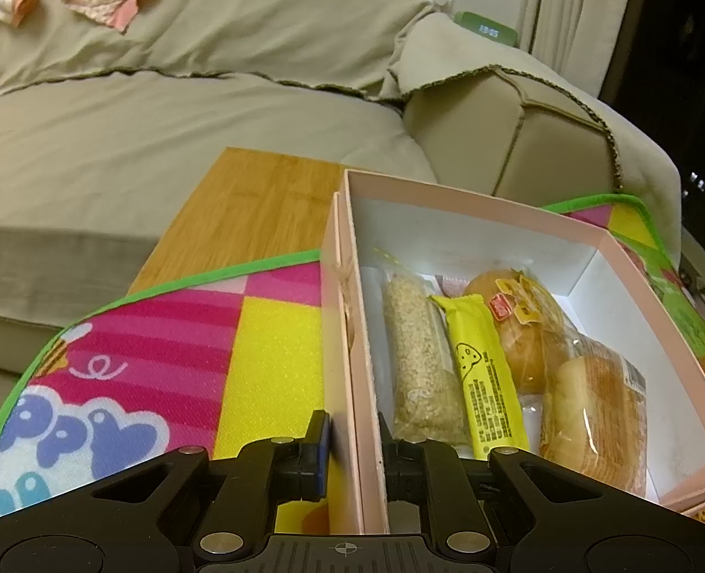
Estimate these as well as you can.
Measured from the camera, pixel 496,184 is 0.425 metres away.
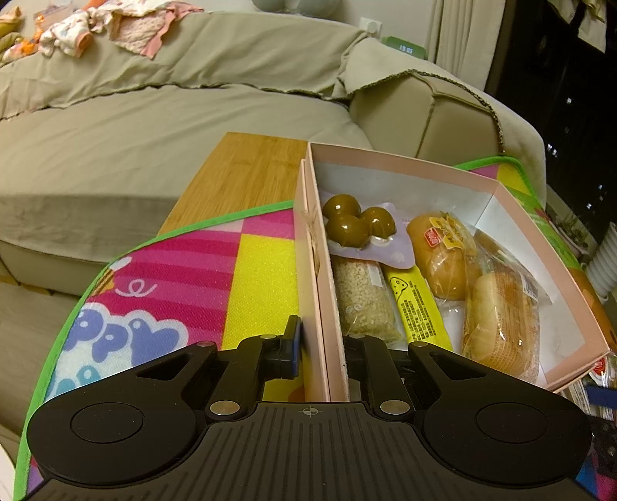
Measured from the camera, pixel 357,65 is 0.636 metres away.
